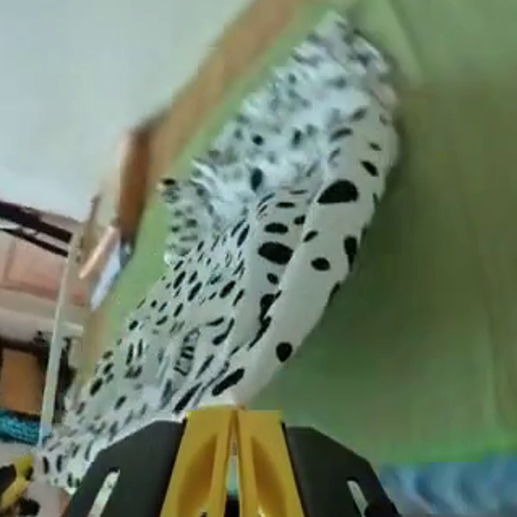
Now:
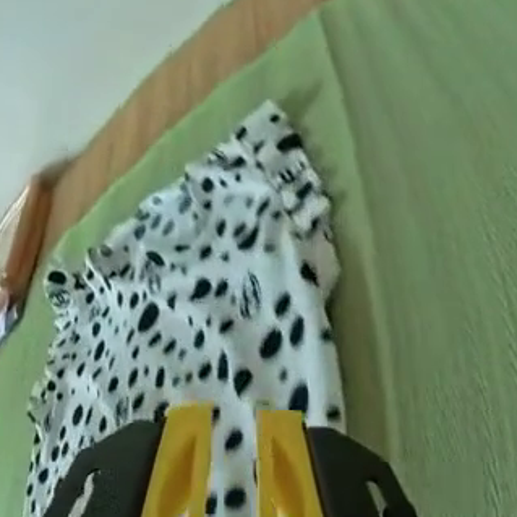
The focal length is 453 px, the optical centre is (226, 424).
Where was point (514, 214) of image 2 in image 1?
[505, 60]
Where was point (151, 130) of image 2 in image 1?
[237, 69]
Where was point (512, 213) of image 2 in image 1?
[504, 59]
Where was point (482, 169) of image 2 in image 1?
[483, 40]
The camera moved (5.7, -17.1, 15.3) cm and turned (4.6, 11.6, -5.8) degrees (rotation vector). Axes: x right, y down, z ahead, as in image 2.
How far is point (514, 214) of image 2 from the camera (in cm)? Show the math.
Same point in image 1: (505, 60)
Lens distortion: too large to triangulate
Depth ~ 23.0 cm
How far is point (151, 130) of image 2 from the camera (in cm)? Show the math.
Same point in image 1: (237, 69)
Lens distortion: too large to triangulate
Depth ~ 65.5 cm
